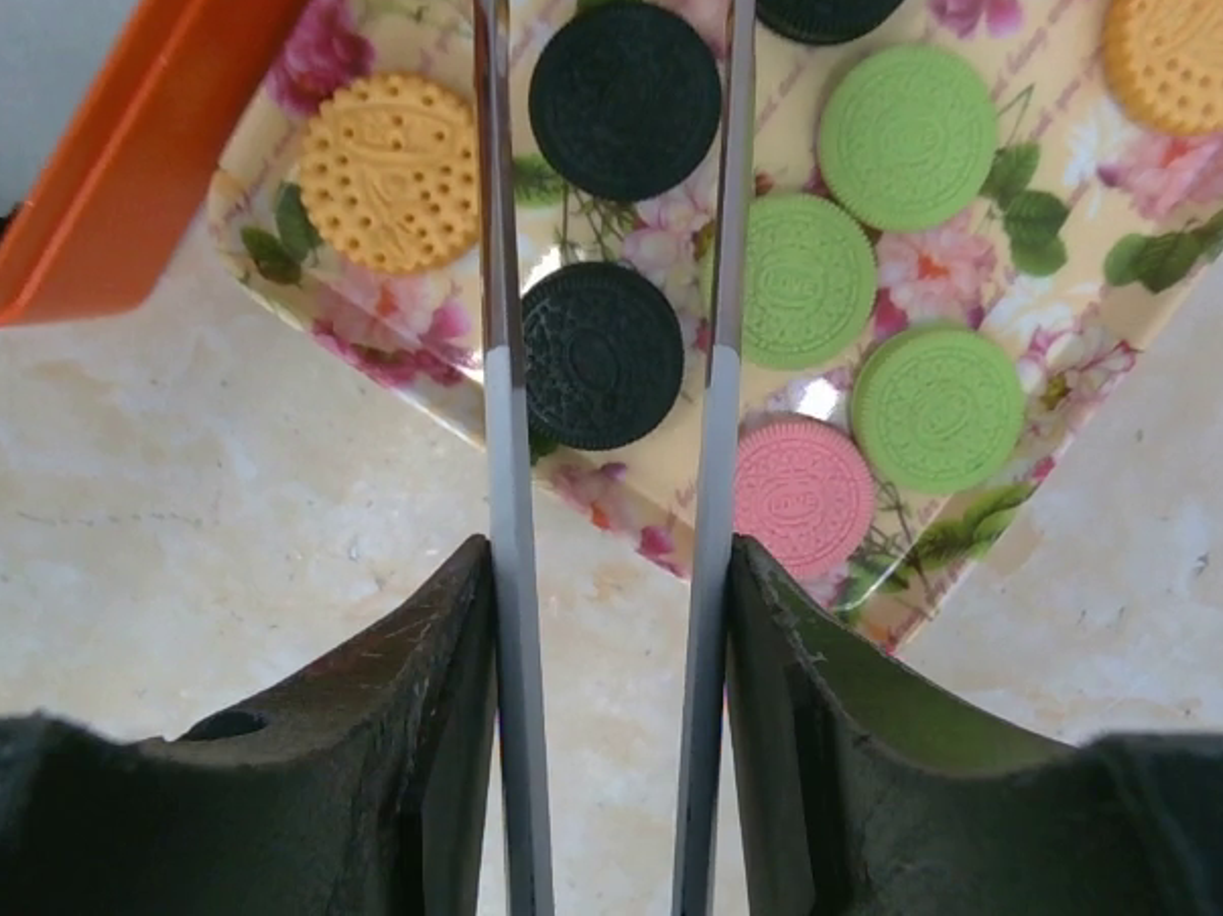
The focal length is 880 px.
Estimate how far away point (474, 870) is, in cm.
10.6
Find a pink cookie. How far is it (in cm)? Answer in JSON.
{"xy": [805, 488], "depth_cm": 23.3}
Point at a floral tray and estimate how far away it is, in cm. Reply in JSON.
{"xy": [1057, 267], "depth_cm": 23.1}
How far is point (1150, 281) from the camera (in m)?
0.226
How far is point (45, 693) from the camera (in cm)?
24.8
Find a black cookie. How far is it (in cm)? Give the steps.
Pixel: (626, 74)
Edges: (624, 3), (624, 200)
Size in pixels = 200 - 3 = 197 px
Actual size ≈ 4.5 cm
Distance from the camera = focal length · actual size / size in pixels = 880 · 4.5 / 197 = 20.1 cm
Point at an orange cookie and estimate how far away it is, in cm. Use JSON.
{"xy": [1207, 17], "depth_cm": 20.9}
